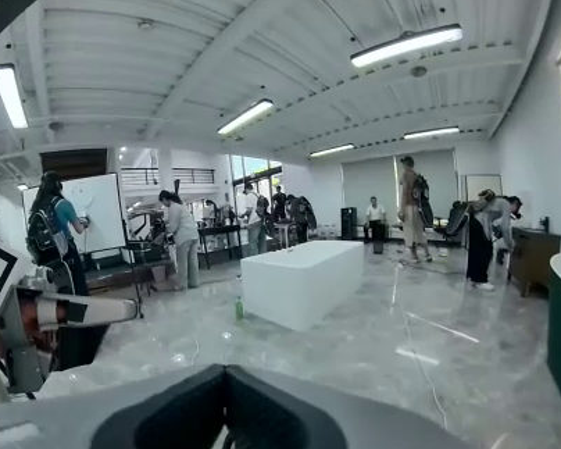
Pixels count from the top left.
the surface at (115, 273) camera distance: 281 centimetres
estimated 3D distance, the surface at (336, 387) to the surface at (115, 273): 366 centimetres
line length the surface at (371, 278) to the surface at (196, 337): 256 centimetres
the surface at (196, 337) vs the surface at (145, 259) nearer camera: the surface at (196, 337)
